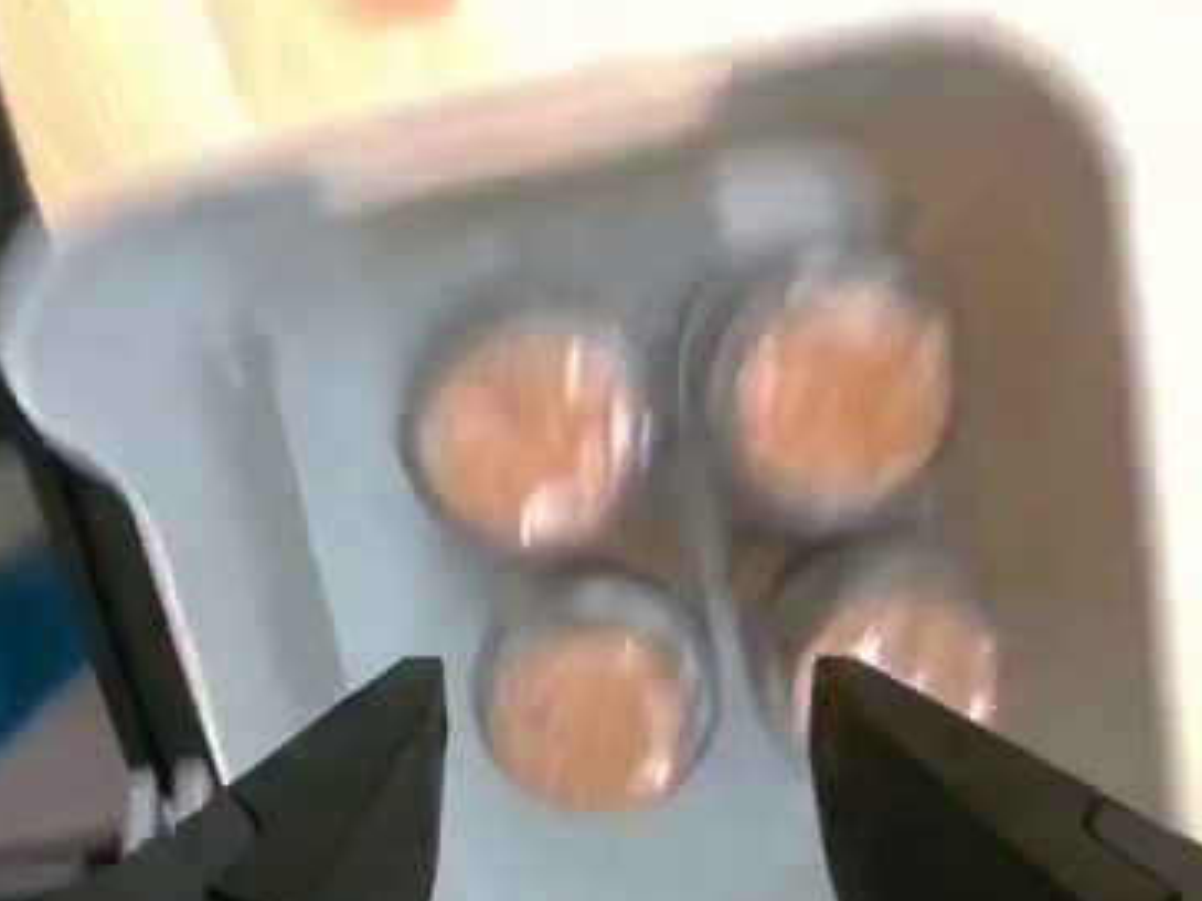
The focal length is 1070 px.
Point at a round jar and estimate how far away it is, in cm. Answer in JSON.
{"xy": [531, 402], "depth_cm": 16.0}
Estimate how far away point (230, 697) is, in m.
0.18
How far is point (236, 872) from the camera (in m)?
0.06
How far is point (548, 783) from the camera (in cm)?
17.2
